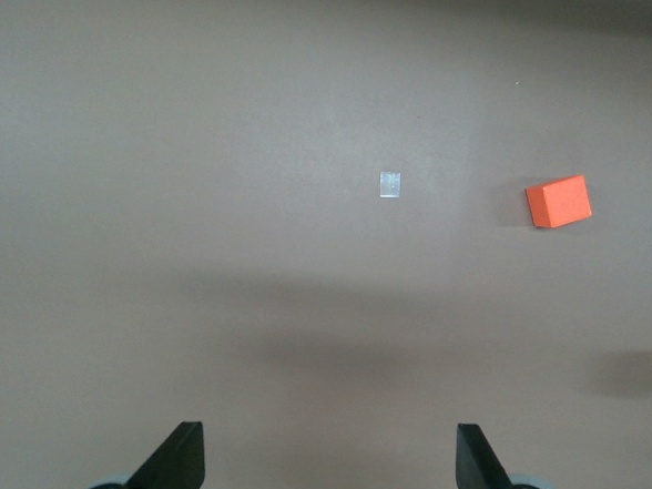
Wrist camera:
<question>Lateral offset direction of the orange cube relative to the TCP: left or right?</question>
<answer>Right</answer>
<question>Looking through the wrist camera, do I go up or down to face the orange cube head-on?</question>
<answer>Up</answer>
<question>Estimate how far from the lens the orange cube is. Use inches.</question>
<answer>19.1 in</answer>
